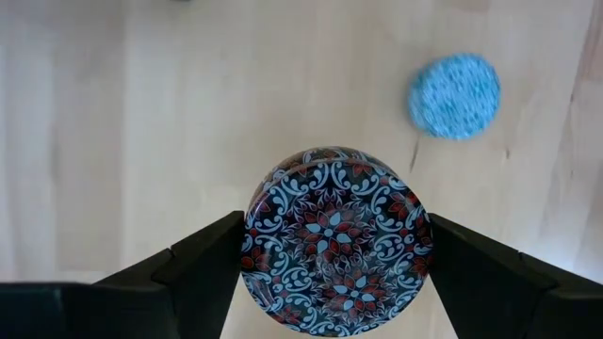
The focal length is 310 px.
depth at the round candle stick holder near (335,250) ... 3.8 inches
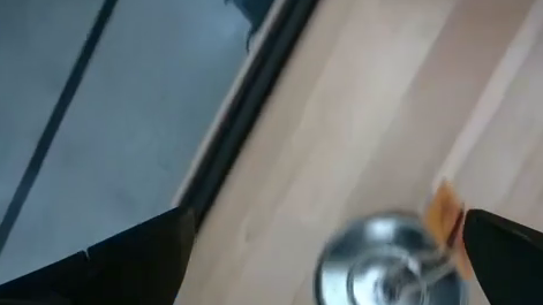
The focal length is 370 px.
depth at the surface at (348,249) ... 7.4 inches
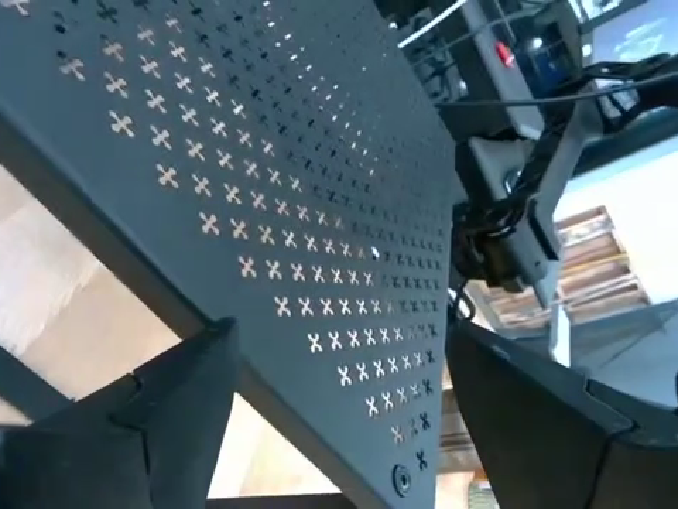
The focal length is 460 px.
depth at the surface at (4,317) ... 7.3 inches
